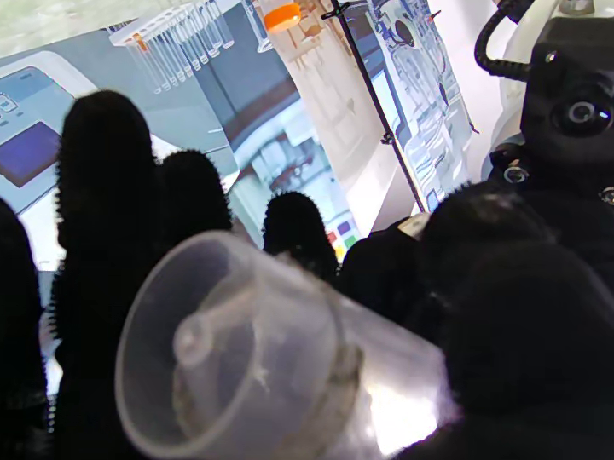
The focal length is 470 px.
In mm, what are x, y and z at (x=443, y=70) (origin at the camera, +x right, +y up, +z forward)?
(712, 859, 2746)

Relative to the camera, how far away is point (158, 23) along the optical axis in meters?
0.955

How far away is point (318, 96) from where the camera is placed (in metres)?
1.524

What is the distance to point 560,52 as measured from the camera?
0.581ft

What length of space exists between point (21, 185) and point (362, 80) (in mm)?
1272

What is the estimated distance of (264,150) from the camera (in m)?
1.205

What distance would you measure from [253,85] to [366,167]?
0.667 metres

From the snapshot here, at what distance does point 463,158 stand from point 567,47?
251.3 centimetres

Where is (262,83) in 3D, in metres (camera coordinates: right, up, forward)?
(-0.125, 0.393, 1.267)

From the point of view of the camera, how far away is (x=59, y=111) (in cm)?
68.1

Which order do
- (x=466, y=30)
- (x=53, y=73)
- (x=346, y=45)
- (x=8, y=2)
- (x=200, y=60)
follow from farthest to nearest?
(x=466, y=30) → (x=346, y=45) → (x=200, y=60) → (x=53, y=73) → (x=8, y=2)

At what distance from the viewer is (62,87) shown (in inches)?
27.48

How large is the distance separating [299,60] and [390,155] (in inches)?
21.05

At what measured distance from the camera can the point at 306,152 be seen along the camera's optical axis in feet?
4.550

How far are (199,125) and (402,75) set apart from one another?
120.8cm

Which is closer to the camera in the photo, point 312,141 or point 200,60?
point 200,60

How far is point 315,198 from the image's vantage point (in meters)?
1.366

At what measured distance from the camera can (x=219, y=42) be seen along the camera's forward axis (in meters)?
1.137

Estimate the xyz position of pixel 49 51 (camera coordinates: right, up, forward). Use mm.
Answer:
(-408, 288, 691)

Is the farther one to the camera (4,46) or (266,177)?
(266,177)

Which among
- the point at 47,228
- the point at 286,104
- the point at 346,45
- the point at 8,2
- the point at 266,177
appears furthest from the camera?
the point at 346,45

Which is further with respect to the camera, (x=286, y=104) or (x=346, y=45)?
(x=346, y=45)

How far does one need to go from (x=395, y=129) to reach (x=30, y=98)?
1.318 m
